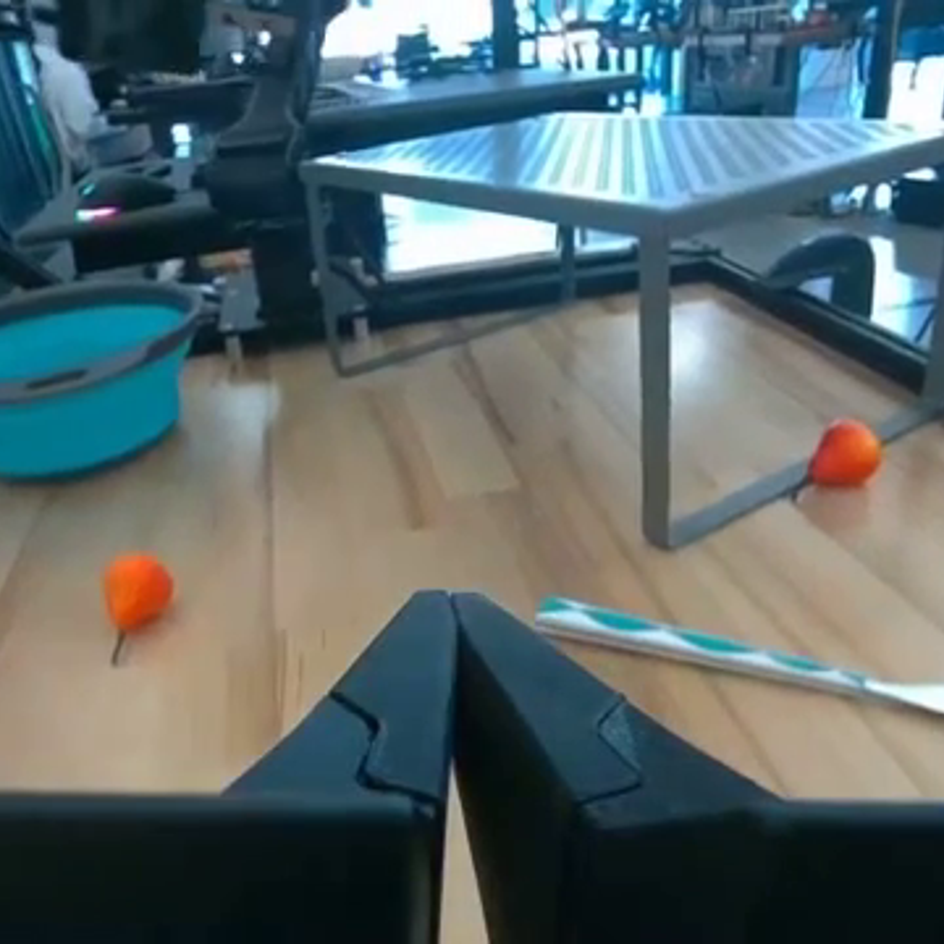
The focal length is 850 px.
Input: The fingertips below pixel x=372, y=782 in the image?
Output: No.
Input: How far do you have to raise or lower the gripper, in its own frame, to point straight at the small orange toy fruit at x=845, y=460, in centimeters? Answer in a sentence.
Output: Move the gripper 8.2 centimetres down.
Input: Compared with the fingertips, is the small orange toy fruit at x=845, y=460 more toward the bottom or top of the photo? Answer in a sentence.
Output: The small orange toy fruit at x=845, y=460 is closer to the top edge than the fingertips.
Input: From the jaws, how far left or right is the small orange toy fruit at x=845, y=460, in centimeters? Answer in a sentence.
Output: My estimate is 21.7 centimetres right.
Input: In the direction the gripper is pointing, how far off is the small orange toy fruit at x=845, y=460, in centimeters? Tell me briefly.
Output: 29.6 centimetres ahead.
